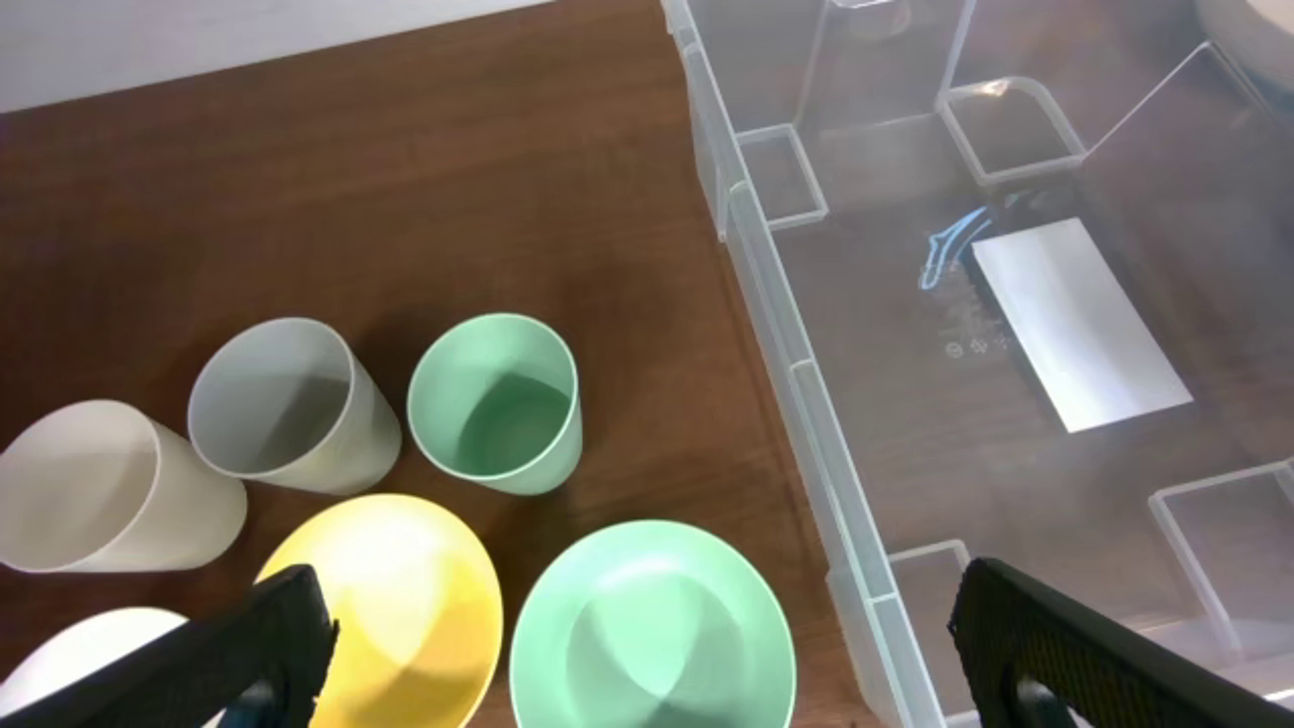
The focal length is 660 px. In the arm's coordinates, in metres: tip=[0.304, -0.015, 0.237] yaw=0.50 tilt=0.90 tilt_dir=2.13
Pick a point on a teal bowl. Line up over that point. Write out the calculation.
Teal bowl: at (654, 648)
Going straight down, the gripper lands at: (680, 650)
Offset right in the picture ≈ -0.013 m
Offset up in the picture ≈ 0.000 m
Picture right, in the arm's axes = (cos(yaw), sin(yaw)) = (cos(0.50), sin(0.50)) = (0.878, 0.479)
Picture up, in the arm's axes = (-sin(yaw), cos(yaw)) = (-0.479, 0.878)
Move = offset right * picture right + offset up * picture up = -0.013 * (0.878, 0.479) + 0.000 * (-0.479, 0.878) = (-0.011, -0.006) m
Goal = tip + move = (0.304, -0.015) + (-0.011, -0.006) = (0.293, -0.021) m
Distance to move = sqrt((-0.011)^2 + (-0.006)^2) = 0.013 m
Lined up to begin with (within 0.02 m)? 0.013 < 0.02, so yes
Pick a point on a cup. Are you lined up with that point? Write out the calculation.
Cup: at (496, 425)
Going straight down, the gripper lands at: (680, 650)
Offset right in the picture ≈ -0.101 m
Offset up in the picture ≈ 0.115 m
Picture right, in the arm's axes = (cos(yaw), sin(yaw)) = (cos(0.50), sin(0.50)) = (0.878, 0.479)
Picture up, in the arm's axes = (-sin(yaw), cos(yaw)) = (-0.479, 0.878)
Move = offset right * picture right + offset up * picture up = -0.101 * (0.878, 0.479) + 0.115 * (-0.479, 0.878) = (-0.144, 0.053) m
Goal = tip + move = (0.304, -0.015) + (-0.144, 0.053) = (0.160, 0.038) m
Distance to move = sqrt((-0.144)^2 + 0.053^2) = 0.153 m
Lined up (within 0.02 m)? 0.153 >= 0.02, so no
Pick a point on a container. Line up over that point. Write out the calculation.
Container: at (922, 128)
Going straight down, the gripper lands at: (680, 650)
Offset right in the picture ≈ 0.166 m
Offset up in the picture ≈ 0.321 m
Picture right, in the arm's axes = (cos(yaw), sin(yaw)) = (cos(0.50), sin(0.50)) = (0.878, 0.479)
Picture up, in the arm's axes = (-sin(yaw), cos(yaw)) = (-0.479, 0.878)
Move = offset right * picture right + offset up * picture up = 0.166 * (0.878, 0.479) + 0.321 * (-0.479, 0.878) = (-0.008, 0.361) m
Goal = tip + move = (0.304, -0.015) + (-0.008, 0.361) = (0.296, 0.346) m
Distance to move = sqrt((-0.008)^2 + 0.361^2) = 0.361 m
Lined up to begin with (within 0.02 m)? 0.361 >= 0.02, so no
